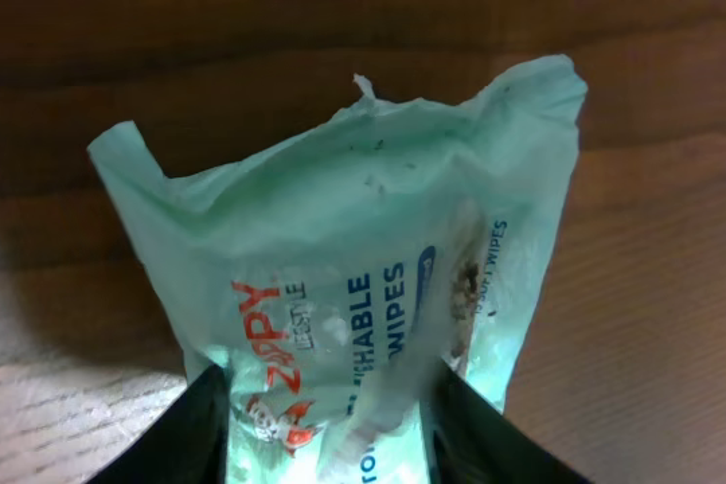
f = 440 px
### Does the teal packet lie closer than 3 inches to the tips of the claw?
yep

